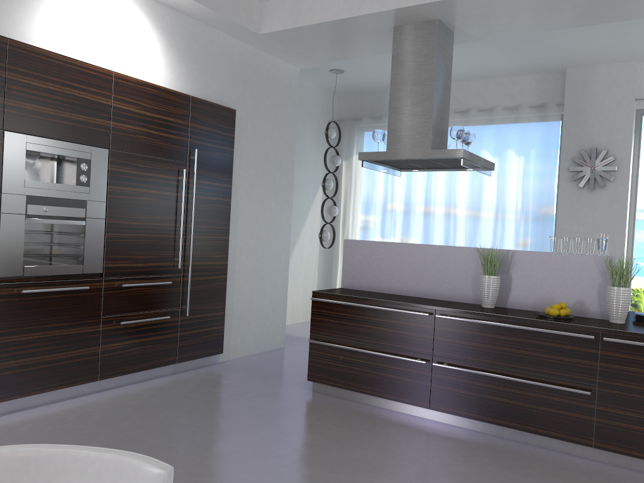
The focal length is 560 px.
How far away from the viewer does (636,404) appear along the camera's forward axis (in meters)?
3.40

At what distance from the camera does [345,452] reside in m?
3.46

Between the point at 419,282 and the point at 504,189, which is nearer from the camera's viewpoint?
the point at 419,282

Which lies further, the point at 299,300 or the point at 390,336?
the point at 299,300

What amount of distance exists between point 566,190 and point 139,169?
495cm

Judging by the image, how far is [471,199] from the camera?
7.42m

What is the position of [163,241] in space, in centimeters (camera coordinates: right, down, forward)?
(-136, 0, 479)

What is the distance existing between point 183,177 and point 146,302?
3.68 feet

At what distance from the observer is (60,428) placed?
3583mm

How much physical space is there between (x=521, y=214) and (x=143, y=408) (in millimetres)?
5121

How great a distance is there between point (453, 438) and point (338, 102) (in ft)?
19.9

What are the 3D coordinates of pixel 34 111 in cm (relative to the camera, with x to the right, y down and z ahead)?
(-195, -88, 379)

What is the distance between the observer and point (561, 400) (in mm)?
3626

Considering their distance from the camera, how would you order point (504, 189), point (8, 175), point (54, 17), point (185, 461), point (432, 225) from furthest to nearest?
point (432, 225)
point (504, 189)
point (54, 17)
point (8, 175)
point (185, 461)

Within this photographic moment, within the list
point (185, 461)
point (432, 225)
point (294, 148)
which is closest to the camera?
point (185, 461)

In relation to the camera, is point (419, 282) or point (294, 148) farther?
point (294, 148)

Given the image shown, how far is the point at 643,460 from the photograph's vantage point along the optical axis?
11.2 ft

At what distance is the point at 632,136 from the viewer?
6.37 meters

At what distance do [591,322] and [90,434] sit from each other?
3.32m

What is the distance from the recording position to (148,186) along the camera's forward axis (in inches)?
182

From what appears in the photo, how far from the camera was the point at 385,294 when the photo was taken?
4.79 meters

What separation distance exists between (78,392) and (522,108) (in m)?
5.94

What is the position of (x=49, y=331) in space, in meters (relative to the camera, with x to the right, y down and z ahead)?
(-1.94, 0.64, 3.97)
